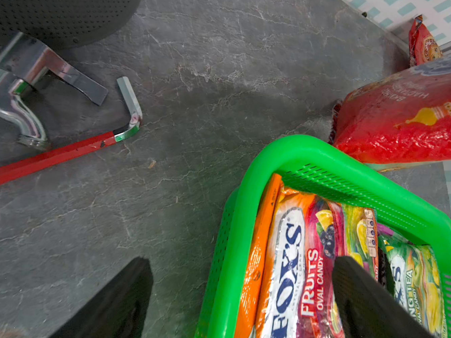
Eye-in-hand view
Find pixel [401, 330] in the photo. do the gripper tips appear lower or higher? higher
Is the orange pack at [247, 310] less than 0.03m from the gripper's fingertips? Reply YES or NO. NO
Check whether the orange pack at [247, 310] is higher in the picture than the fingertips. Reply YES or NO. NO
